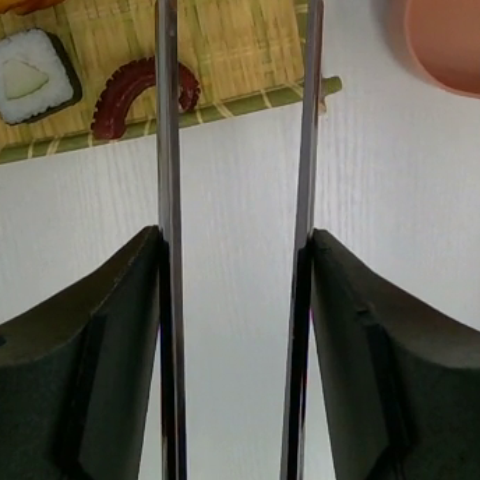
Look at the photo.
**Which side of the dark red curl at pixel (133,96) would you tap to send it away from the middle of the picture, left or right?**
right

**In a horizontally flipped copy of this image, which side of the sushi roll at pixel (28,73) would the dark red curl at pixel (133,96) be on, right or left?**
left

